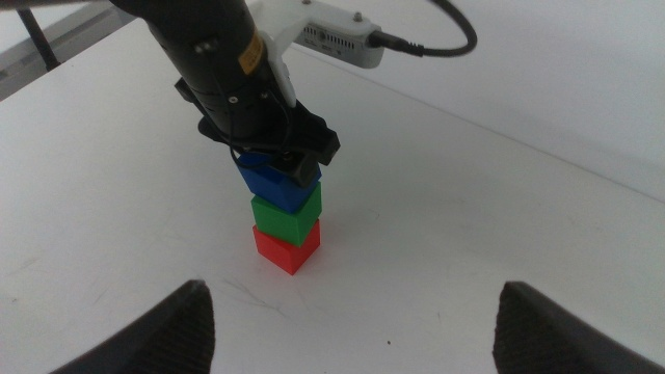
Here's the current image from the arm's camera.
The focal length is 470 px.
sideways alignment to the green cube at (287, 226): 4.9 cm left
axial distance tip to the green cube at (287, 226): 30.5 cm
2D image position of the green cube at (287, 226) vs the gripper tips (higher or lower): higher
